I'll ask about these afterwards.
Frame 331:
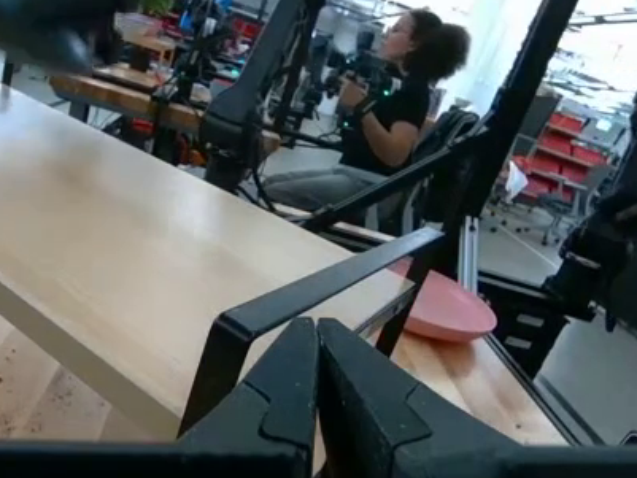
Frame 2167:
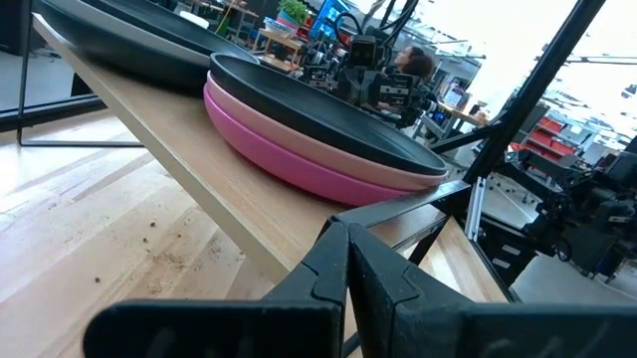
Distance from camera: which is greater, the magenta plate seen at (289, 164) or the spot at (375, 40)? The spot at (375, 40)
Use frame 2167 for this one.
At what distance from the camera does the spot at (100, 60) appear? 0.267 m
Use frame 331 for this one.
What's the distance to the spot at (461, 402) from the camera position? 0.491 m
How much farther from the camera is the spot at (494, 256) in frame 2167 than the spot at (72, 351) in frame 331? 0.698 m
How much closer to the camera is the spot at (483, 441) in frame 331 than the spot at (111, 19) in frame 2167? 0.174 m
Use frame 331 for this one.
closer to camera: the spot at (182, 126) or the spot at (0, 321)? The spot at (0, 321)
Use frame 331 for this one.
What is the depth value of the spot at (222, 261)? 0.249 m
